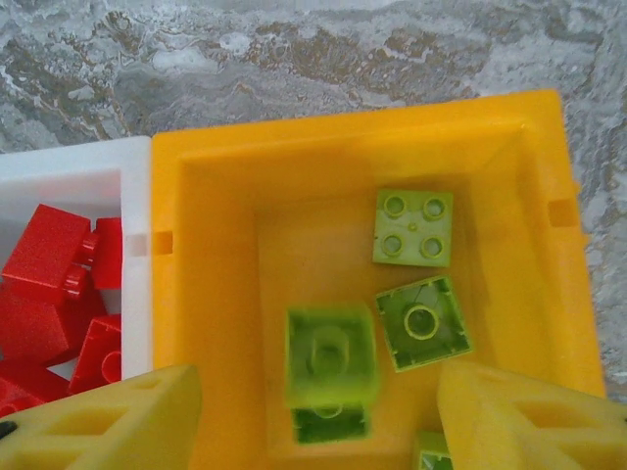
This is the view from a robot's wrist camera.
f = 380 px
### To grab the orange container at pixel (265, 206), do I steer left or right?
left

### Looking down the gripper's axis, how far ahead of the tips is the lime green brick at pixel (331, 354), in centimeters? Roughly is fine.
approx. 5 cm

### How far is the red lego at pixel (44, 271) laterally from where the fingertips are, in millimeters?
105 mm to the left

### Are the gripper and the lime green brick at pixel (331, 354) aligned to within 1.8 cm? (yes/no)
no

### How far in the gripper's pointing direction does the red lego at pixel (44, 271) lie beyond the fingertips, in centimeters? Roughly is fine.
approx. 6 cm

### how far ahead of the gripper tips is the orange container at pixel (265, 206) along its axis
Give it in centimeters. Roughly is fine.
approx. 10 cm

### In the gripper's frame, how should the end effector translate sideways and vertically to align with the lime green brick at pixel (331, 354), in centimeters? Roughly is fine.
1 cm to the right and 4 cm down

